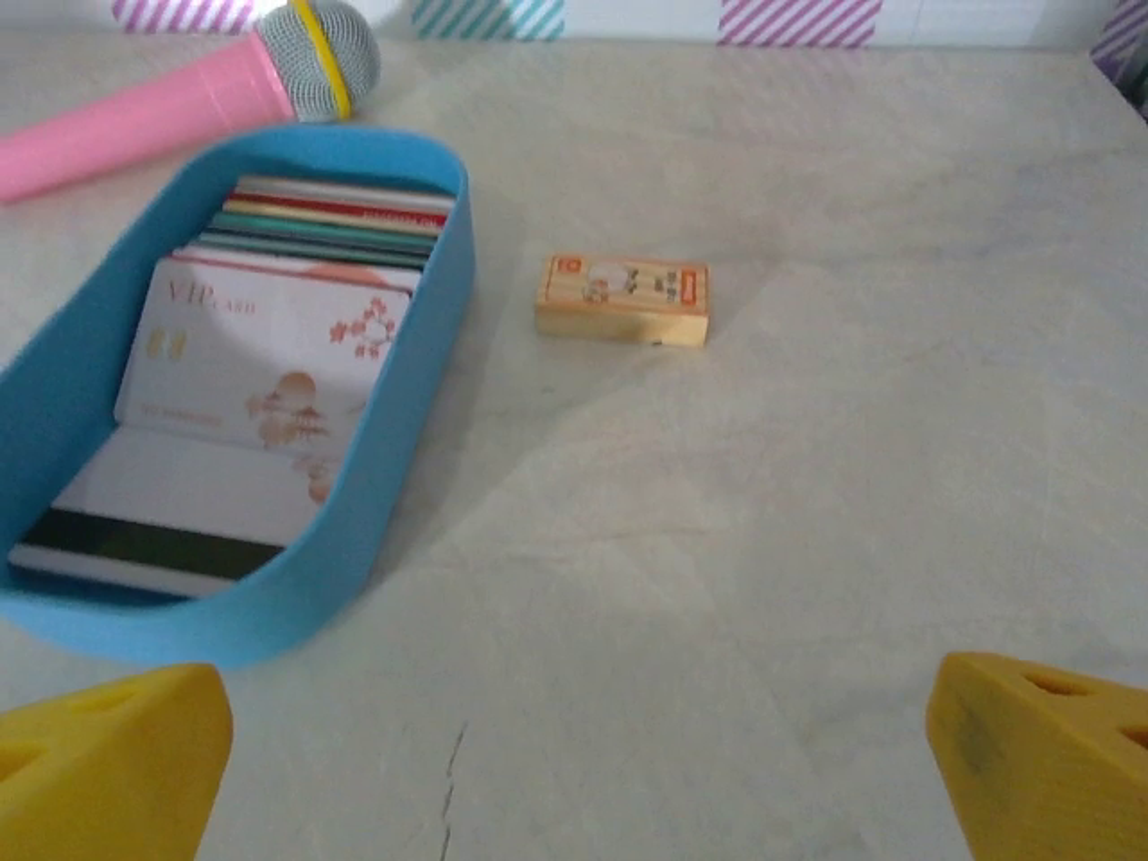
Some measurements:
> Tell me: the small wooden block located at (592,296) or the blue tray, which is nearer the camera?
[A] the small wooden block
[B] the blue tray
[B] the blue tray
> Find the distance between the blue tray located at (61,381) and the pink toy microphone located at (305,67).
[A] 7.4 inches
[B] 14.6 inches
[A] 7.4 inches
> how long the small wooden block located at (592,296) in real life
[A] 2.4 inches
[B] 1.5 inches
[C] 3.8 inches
[A] 2.4 inches
